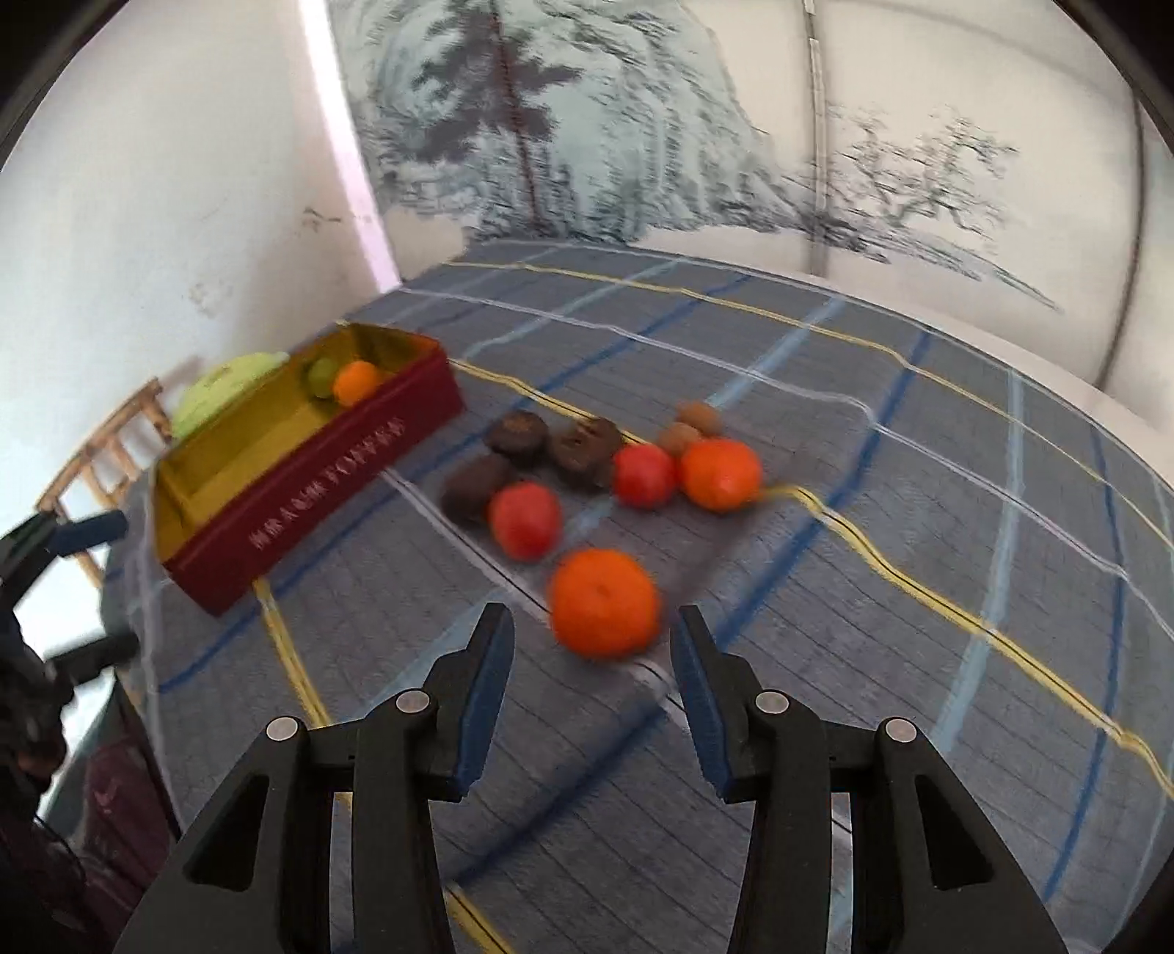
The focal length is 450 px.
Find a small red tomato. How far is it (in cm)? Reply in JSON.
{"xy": [523, 511], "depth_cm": 19.5}
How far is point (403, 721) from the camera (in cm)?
6.9
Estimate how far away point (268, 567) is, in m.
0.221
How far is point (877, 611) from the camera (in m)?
0.161
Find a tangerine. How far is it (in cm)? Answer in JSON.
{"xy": [605, 604], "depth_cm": 15.2}
